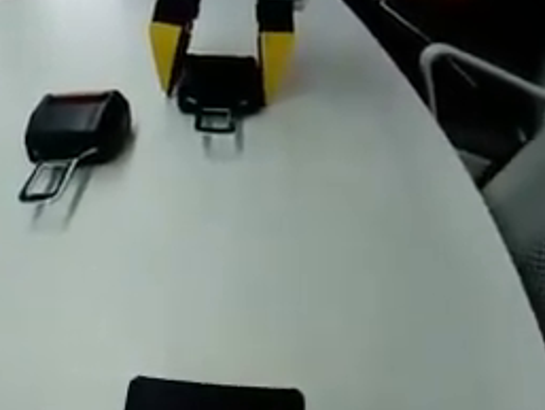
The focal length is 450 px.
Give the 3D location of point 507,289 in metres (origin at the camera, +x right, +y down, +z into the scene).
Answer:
(0.123, 0.034, 0.209)

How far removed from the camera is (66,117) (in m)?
0.224

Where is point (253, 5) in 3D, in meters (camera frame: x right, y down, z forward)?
(-0.012, -0.241, 0.501)

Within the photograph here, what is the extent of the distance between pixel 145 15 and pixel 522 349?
0.449 meters

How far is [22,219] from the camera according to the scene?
198 millimetres

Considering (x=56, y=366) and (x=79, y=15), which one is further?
(x=79, y=15)

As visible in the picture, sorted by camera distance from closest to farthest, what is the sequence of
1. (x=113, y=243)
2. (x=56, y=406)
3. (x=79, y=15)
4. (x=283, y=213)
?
(x=56, y=406)
(x=113, y=243)
(x=283, y=213)
(x=79, y=15)

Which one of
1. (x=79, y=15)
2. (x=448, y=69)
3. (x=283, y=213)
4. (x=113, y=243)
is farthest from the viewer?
(x=448, y=69)

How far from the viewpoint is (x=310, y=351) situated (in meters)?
0.165

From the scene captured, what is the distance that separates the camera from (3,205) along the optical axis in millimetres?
205

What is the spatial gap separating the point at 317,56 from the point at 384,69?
62mm

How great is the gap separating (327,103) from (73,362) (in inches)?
9.60

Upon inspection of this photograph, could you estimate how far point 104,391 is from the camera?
13.9 centimetres

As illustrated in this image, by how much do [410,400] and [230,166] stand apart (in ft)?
0.488

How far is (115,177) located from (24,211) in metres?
0.051

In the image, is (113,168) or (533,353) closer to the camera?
(533,353)

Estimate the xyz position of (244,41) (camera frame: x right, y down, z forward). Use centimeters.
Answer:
(-1.9, -15.3, 39.8)

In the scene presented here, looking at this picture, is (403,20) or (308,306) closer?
(308,306)

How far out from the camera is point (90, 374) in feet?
0.468

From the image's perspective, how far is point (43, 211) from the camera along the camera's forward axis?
0.666 ft

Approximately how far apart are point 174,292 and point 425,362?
10.7 centimetres

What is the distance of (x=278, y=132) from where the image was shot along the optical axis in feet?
0.907

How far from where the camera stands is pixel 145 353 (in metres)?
0.153
